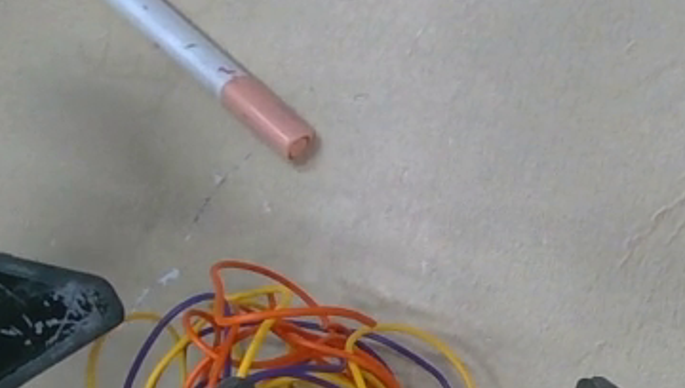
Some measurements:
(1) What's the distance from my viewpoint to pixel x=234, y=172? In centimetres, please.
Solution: Estimated at 27.7 cm.
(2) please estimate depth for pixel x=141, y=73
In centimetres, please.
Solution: Depth: 29.6 cm.
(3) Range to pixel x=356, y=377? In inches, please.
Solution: Somewhere near 8.2 in.
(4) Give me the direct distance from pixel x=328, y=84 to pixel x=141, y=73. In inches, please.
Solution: I get 2.7 in.
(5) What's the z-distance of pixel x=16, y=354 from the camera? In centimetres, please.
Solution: Roughly 19.4 cm from the viewpoint.
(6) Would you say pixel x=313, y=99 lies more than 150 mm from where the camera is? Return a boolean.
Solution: True
